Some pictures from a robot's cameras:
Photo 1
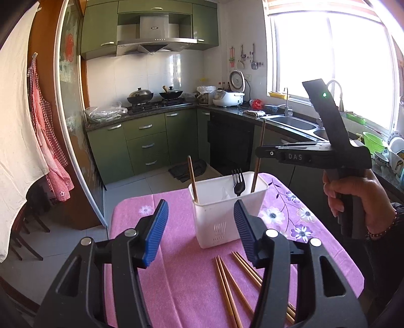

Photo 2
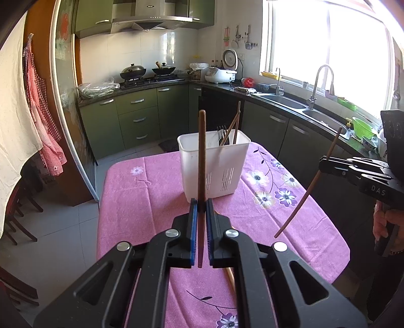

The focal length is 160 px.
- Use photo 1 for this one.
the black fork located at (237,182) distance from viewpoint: 303 mm
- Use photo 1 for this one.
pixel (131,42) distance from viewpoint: 1115 mm
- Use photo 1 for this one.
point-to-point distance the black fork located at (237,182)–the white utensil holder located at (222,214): 73 mm
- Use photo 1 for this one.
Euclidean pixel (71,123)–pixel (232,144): 1384 mm
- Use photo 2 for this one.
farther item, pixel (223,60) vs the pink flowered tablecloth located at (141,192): pixel (223,60)
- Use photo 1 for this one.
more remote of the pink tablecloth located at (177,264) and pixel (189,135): pixel (189,135)
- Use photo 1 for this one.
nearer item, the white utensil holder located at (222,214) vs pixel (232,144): the white utensil holder located at (222,214)
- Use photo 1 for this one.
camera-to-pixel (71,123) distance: 866 mm
